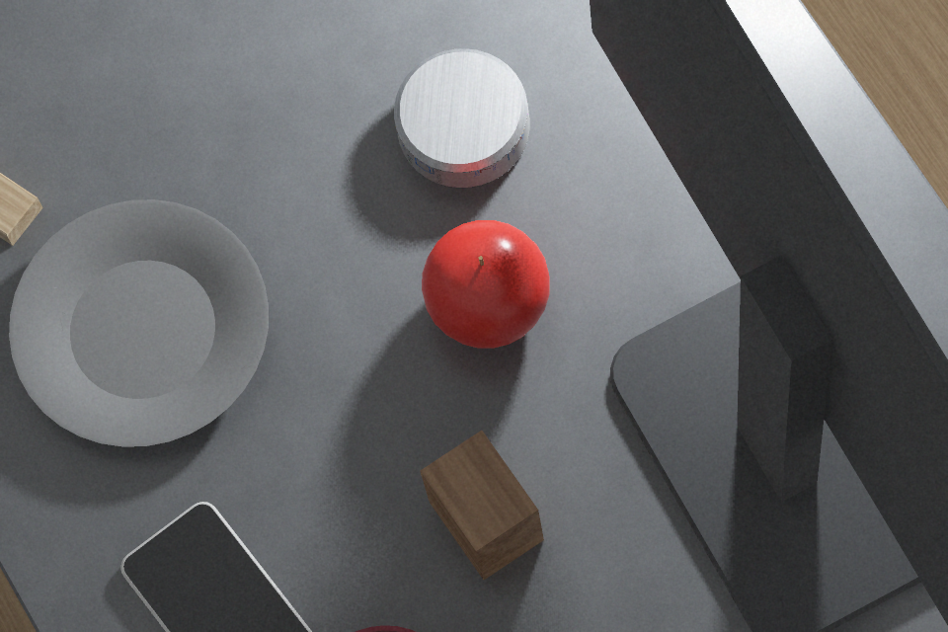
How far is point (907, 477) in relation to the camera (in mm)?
1727

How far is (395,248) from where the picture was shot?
206.1 cm

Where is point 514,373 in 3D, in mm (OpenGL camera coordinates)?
(26, -36, -2028)

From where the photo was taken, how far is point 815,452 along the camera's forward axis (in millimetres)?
1914

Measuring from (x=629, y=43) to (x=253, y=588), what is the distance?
1.349 ft

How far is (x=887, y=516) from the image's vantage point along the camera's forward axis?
1.832 metres

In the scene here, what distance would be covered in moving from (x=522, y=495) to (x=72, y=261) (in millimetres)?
343

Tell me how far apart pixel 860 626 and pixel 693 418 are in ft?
0.536

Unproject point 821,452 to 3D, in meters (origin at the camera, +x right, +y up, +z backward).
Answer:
(0.212, -0.084, -1.986)

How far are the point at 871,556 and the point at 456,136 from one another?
1.213 feet

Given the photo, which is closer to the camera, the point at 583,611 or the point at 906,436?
the point at 906,436

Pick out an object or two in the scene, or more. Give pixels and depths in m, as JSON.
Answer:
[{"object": "can", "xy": [462, 118], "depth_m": 2.049}]

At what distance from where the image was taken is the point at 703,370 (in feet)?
6.591

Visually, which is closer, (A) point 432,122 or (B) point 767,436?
(B) point 767,436

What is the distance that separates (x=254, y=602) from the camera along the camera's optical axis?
1.982 meters

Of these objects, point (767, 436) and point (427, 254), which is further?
point (427, 254)

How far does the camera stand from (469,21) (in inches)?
83.07

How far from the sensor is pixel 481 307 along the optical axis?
197.4 cm
